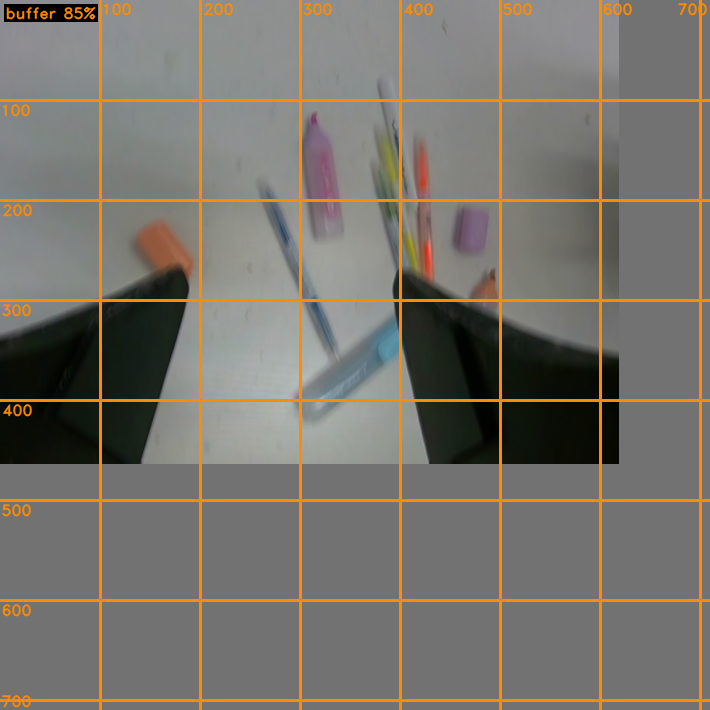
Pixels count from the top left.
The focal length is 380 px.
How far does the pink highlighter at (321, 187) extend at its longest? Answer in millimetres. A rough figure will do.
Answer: 103 mm.
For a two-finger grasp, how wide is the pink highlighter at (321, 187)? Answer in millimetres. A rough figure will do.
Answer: 25 mm.
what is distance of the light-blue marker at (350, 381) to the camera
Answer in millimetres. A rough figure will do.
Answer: 297 mm.
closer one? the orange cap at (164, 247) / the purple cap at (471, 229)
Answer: The orange cap.
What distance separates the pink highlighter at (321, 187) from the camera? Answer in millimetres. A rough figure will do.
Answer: 305 mm.
